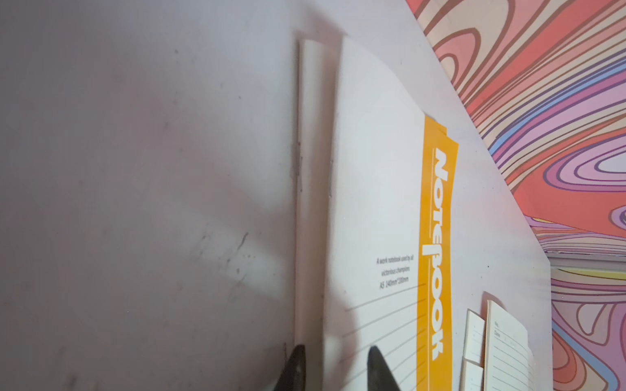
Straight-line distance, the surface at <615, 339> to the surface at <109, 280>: 933 millimeters.
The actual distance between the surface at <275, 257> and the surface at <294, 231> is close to 12 millimeters.
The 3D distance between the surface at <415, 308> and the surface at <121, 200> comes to 153 millimeters.
